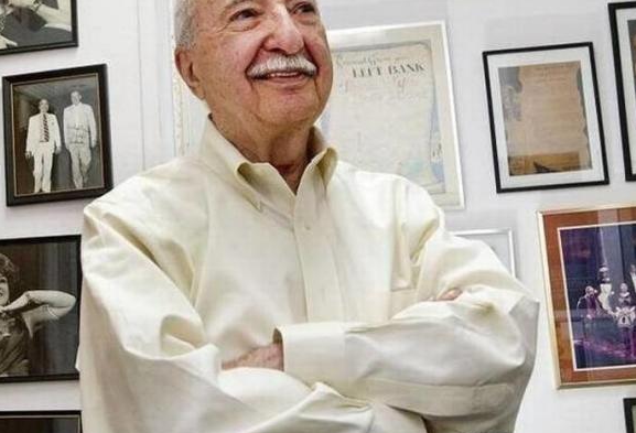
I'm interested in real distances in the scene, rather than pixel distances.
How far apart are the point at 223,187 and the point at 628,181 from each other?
1594 mm

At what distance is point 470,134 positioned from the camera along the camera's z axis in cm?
262

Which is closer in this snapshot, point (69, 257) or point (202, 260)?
point (202, 260)

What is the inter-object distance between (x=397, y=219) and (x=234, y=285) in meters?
0.28

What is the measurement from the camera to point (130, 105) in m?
1.72

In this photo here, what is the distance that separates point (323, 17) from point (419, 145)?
1.48 feet

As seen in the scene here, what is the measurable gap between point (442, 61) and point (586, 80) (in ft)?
1.30

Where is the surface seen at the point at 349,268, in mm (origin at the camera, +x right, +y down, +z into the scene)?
(43, 70, 1304)

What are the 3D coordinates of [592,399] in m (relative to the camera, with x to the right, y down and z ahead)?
(0.70, 0.47, 2.50)

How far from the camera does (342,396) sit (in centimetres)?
108

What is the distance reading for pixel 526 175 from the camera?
2.58m

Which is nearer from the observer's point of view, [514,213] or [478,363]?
[478,363]

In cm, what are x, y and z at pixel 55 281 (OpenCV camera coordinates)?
(-46, 11, 170)

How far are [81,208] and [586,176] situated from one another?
143 cm

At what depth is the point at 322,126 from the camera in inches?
104

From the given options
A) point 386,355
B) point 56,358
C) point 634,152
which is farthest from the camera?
point 634,152

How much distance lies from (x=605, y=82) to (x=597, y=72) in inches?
1.4

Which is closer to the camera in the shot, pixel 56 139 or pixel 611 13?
pixel 56 139

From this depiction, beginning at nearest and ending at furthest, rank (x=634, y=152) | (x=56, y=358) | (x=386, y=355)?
(x=386, y=355) < (x=56, y=358) < (x=634, y=152)

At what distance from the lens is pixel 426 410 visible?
1.10 m

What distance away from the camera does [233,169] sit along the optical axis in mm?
1278

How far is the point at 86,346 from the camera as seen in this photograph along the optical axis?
3.77 ft

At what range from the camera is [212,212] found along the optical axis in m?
1.26
